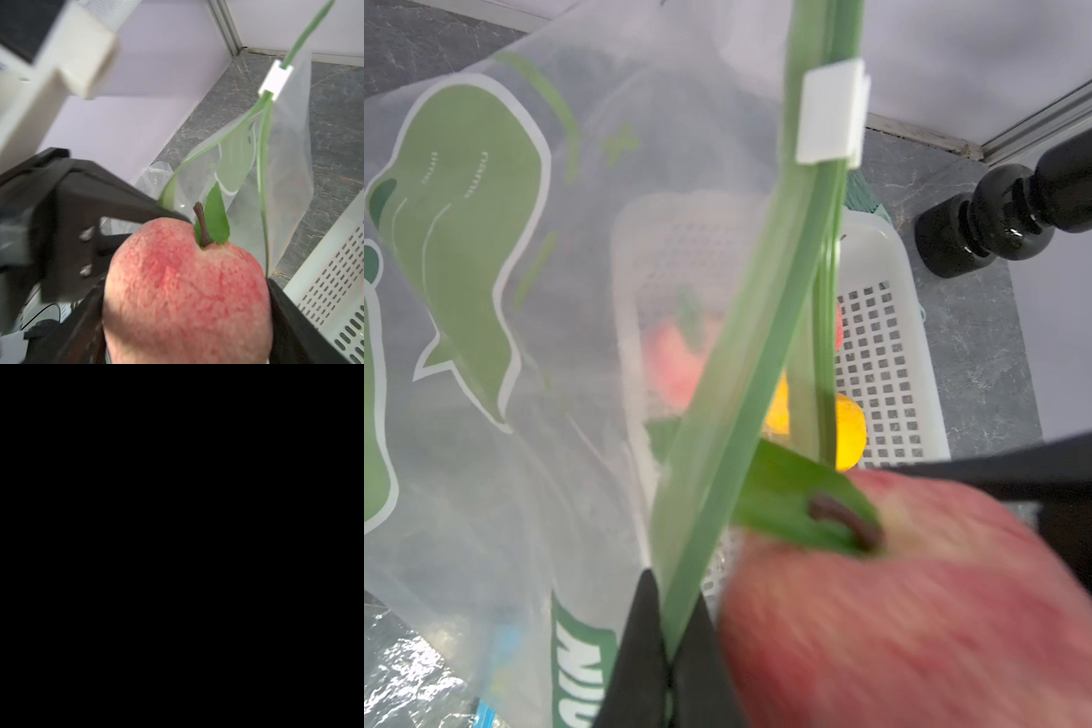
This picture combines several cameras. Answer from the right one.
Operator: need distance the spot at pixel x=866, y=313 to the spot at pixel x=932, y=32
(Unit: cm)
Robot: 33.4cm
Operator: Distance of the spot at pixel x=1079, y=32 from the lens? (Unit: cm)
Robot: 54.3cm
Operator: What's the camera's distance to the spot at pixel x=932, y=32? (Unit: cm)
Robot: 49.6cm
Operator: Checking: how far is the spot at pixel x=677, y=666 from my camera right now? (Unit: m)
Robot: 0.069m
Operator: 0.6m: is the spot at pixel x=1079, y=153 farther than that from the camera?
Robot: nope
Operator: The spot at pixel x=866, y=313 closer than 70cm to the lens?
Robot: yep
